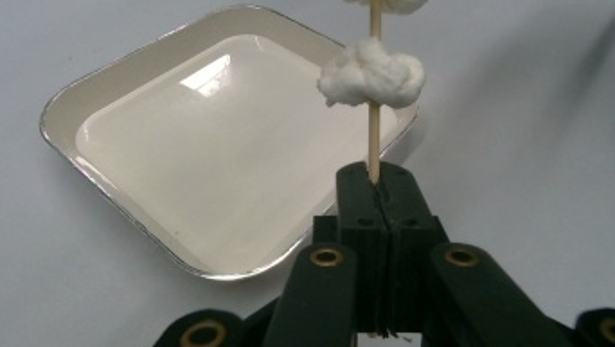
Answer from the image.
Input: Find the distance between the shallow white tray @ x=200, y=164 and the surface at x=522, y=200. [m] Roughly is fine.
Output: 0.16 metres.
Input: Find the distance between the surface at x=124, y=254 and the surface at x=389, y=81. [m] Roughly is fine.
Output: 0.14 metres.
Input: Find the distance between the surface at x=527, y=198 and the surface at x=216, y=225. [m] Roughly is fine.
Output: 0.15 metres.
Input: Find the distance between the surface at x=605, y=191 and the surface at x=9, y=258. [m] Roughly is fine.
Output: 0.28 metres.
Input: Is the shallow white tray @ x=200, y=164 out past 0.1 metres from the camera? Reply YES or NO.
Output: YES.
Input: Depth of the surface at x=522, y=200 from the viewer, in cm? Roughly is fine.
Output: 19 centimetres.
